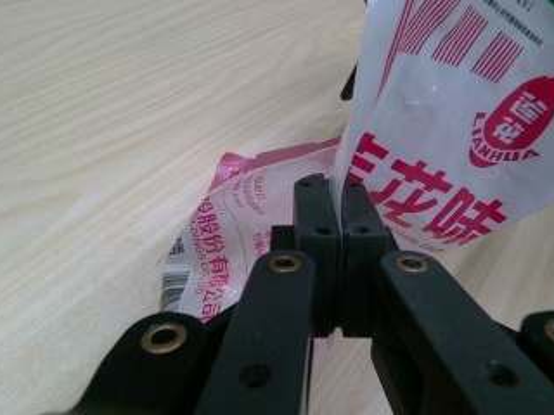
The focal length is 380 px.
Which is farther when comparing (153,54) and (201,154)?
(153,54)

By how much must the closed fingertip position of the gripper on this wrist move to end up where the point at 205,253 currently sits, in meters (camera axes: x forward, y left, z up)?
(0.051, 0.047, -0.017)

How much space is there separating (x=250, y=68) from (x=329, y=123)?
0.08 meters

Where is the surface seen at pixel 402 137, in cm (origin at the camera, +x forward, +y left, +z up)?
(10.4, -3.5, 2.0)

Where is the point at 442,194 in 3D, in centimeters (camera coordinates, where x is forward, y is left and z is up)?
(11.5, -5.2, 0.4)

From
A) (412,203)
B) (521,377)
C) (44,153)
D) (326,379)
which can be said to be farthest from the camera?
(44,153)

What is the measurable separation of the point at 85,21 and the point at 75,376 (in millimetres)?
255

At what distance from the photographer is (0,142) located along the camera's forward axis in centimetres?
21.3

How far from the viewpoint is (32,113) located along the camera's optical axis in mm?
229

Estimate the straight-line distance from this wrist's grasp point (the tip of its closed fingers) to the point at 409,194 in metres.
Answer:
0.03

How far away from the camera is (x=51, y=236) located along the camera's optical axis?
0.613 ft

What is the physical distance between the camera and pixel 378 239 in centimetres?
8.0

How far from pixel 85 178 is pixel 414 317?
0.20 meters

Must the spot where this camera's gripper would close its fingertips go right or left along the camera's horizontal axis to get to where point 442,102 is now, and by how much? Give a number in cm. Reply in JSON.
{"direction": "right", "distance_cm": 2.8}

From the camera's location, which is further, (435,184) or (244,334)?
(435,184)

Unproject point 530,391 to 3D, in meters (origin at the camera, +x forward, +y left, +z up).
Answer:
(0.044, -0.031, -0.023)

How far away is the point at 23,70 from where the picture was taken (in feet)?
0.81

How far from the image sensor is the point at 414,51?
0.303 ft

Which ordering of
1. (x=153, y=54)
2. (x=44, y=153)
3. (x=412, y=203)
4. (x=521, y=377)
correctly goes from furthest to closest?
(x=153, y=54) > (x=44, y=153) > (x=412, y=203) > (x=521, y=377)

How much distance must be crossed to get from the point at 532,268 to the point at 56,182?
28.4 cm

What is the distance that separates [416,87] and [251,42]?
248 mm

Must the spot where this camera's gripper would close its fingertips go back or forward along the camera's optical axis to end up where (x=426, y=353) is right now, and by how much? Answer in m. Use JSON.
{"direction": "back", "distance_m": 0.056}

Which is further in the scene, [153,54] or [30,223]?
[153,54]

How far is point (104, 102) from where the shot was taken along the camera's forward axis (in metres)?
0.24

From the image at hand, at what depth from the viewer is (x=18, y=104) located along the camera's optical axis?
0.23 m

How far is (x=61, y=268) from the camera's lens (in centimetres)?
17.8
